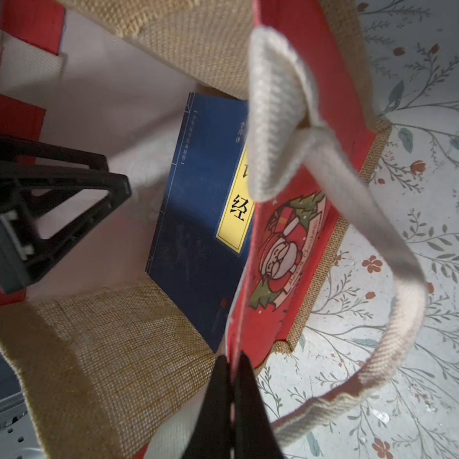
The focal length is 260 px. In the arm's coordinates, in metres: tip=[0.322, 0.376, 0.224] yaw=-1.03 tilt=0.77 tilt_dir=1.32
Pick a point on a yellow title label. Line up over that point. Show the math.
Yellow title label: pixel (235, 212)
Spot straight below the gripper: (353, 288)
Gap right in the image ≈ -0.058 m
Gap up in the image ≈ 0.066 m
Image right, in the arm's axes = (cos(yaw), sin(yaw)) = (cos(-1.03), sin(-1.03)) = (0.515, -0.857)
Image up, in the arm's axes = (-sin(yaw), cos(yaw)) = (0.857, 0.515)
Move = gap right · image right + gap up · image up = -0.058 · (0.515, -0.857) + 0.066 · (0.857, 0.515) = (0.027, 0.084) m
Goal = tip + move = (0.322, 0.376) + (0.027, 0.084) = (0.349, 0.460) m
Distance to move = √(0.027² + 0.084²) = 0.088 m
Lined up before moving (within 0.02 m)? 0.088 ≥ 0.02, so no
